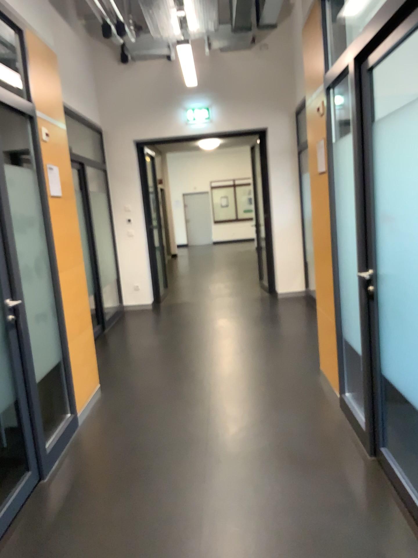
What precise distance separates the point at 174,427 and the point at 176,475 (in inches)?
22.5

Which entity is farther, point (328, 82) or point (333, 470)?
point (328, 82)

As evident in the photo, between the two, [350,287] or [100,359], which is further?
[100,359]

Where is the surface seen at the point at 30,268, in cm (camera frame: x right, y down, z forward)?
(-110, -6, 288)

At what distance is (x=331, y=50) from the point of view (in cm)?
283

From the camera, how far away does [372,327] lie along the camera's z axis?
2350 mm

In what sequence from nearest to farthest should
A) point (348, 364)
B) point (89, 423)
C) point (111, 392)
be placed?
point (348, 364) < point (89, 423) < point (111, 392)

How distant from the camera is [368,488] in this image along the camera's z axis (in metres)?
2.27

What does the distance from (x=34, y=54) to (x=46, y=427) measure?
2431 mm

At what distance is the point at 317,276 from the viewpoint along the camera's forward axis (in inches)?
134

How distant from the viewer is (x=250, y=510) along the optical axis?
219 cm

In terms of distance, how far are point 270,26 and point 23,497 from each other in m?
4.31

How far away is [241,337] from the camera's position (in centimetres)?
499

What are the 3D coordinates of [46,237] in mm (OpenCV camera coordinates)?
(-1062, -257, 3033)

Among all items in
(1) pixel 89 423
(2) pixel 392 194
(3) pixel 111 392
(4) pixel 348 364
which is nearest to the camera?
(2) pixel 392 194

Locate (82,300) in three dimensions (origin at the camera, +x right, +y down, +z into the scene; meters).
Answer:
(-0.97, 0.18, 3.59)

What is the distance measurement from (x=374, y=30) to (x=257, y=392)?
8.17 feet

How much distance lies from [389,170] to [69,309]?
2302 mm

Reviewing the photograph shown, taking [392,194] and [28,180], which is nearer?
[392,194]

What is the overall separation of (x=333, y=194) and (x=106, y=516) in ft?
7.61

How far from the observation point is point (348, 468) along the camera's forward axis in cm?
245

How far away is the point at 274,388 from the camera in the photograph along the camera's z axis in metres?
3.60

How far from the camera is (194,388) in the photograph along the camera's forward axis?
3.74m
